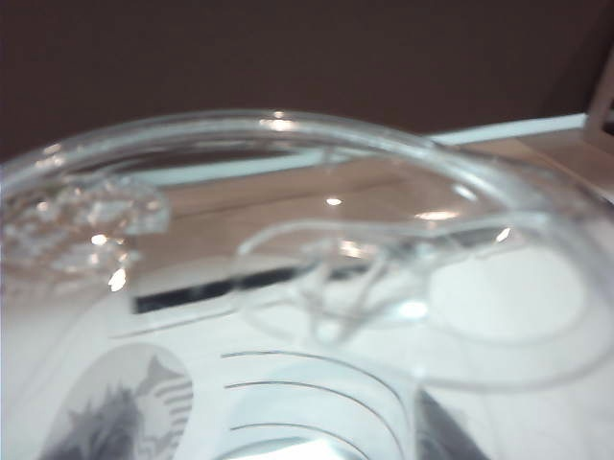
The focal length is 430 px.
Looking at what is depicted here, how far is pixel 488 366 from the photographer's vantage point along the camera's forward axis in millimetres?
229

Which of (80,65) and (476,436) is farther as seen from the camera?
(80,65)

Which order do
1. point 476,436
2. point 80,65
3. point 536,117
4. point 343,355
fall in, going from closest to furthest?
point 476,436 → point 343,355 → point 80,65 → point 536,117

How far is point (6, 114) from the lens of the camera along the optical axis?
10.90 inches

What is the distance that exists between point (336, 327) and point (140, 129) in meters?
0.20

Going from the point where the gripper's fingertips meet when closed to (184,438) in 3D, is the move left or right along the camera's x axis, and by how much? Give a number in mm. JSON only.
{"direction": "left", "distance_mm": 48}

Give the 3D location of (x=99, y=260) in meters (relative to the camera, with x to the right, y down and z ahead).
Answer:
(-0.139, 0.019, 0.282)

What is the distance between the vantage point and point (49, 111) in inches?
11.20

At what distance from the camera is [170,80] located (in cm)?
29.9

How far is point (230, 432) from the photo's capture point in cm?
19.5

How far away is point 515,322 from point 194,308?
18.7 cm

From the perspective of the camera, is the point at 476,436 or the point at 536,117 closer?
the point at 476,436

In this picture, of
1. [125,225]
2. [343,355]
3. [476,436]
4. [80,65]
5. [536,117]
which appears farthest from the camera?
[536,117]

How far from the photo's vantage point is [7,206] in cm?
29.0

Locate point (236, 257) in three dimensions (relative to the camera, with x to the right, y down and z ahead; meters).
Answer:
(-0.053, 0.018, 0.291)

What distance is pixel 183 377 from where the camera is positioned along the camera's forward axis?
217mm

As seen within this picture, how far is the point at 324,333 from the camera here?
24.2 cm

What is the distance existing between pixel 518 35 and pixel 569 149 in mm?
139

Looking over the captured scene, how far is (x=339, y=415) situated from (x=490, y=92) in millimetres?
325

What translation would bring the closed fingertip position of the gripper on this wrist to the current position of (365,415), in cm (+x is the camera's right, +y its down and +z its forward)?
(3.2, 4.8, 10.9)

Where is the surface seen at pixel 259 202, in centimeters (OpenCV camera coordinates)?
(-4.4, -2.3, 34.4)

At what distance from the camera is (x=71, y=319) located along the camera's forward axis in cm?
24.3

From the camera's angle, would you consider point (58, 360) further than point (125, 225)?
No

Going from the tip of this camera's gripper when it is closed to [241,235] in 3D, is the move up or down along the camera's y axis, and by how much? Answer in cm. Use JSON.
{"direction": "up", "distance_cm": 3.5}

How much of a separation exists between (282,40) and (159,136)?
114 millimetres

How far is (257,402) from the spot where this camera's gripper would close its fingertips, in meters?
0.12

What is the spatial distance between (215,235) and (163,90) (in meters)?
0.11
